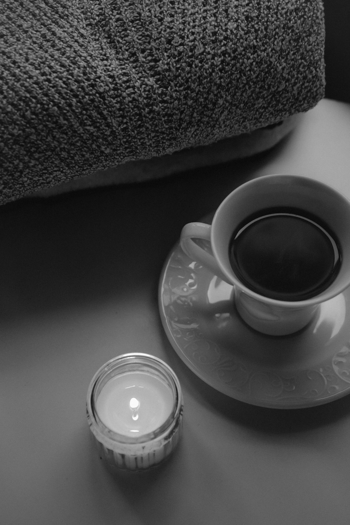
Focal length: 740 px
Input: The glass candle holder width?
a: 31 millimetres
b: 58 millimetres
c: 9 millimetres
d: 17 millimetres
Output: b
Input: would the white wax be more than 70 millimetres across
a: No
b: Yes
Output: a
